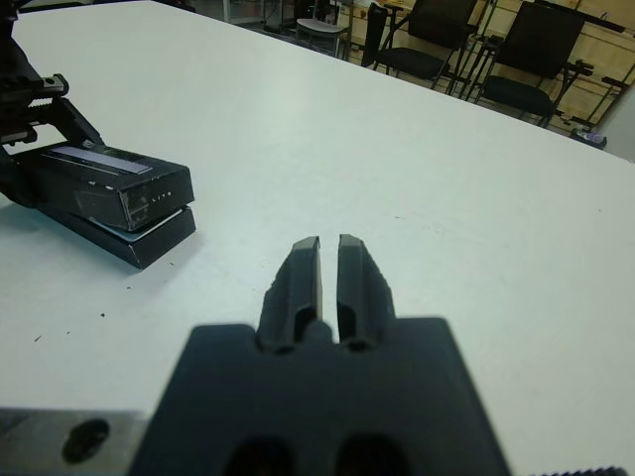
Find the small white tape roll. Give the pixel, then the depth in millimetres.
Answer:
no small white tape roll in this image
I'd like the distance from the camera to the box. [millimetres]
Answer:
roughly 182 millimetres
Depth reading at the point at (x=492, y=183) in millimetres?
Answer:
roughly 343 millimetres
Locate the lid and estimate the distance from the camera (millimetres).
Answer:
(x=110, y=178), 169 millimetres
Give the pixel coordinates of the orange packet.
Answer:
orange packet not visible
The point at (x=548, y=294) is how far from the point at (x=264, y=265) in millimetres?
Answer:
roughly 224 millimetres
